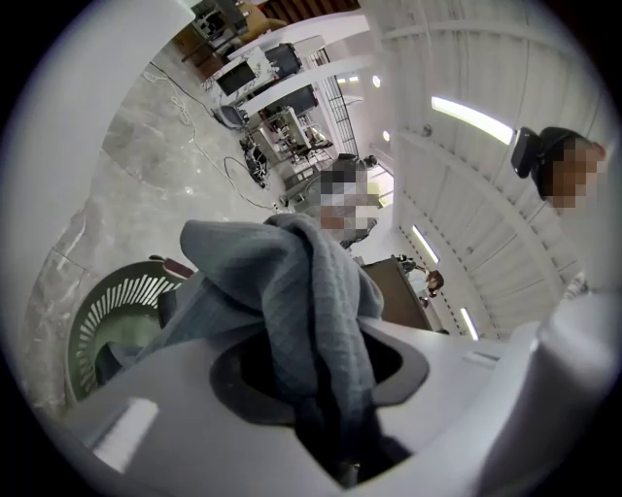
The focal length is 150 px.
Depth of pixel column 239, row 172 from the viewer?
About 1.2m
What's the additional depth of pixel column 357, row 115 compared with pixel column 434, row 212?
About 2.9m
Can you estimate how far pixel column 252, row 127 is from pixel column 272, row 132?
About 0.5m
